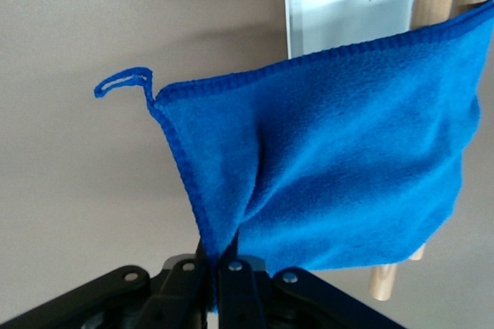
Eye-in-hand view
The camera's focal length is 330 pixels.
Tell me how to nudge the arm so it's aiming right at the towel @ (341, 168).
Move 0.059 m to the right and 0.044 m up.
